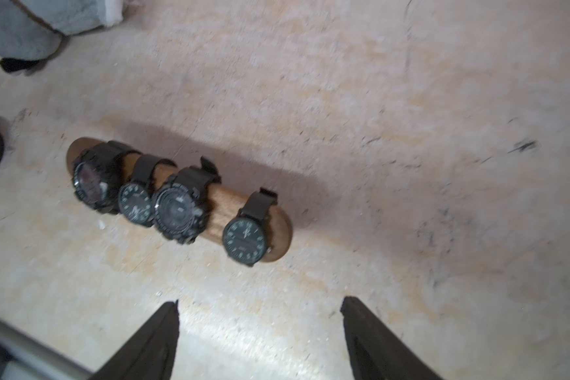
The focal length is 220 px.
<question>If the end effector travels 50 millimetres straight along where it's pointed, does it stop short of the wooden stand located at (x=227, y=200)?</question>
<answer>yes</answer>
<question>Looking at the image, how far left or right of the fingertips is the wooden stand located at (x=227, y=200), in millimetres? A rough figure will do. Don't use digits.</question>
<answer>thirty millimetres to the left</answer>
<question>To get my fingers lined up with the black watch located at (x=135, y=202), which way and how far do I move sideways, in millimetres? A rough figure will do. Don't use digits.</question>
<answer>one hundred fifteen millimetres to the left</answer>
